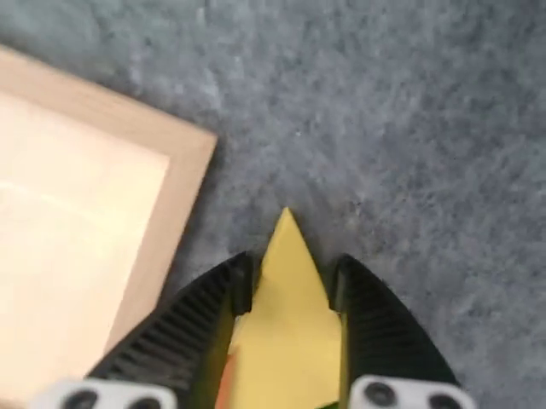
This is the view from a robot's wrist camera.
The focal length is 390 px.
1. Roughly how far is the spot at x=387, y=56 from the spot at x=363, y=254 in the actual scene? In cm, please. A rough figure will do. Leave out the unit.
6
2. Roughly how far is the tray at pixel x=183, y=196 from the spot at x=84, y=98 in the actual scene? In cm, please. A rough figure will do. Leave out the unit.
4
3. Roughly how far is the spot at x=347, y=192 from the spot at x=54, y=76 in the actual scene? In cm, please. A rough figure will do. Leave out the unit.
9
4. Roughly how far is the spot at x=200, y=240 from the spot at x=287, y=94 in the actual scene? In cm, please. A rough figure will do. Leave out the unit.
5
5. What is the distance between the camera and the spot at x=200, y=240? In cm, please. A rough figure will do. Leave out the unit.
12
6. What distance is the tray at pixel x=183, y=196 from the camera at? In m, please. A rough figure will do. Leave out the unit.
0.11
